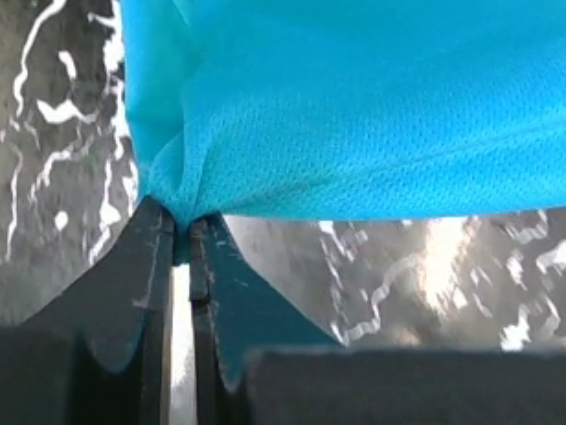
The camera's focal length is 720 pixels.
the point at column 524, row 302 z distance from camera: 36.3 cm
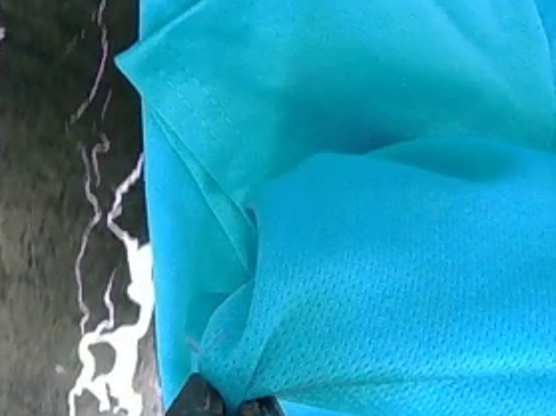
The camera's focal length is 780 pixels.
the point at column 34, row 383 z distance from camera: 25.0 cm
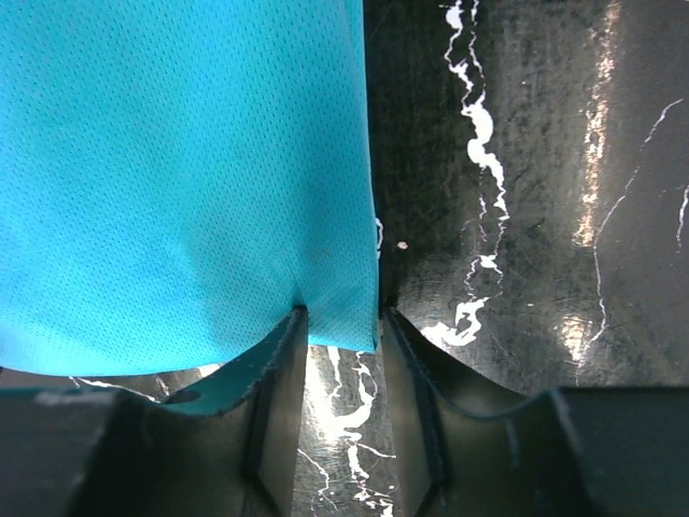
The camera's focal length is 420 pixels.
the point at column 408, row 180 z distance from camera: 12.4 cm
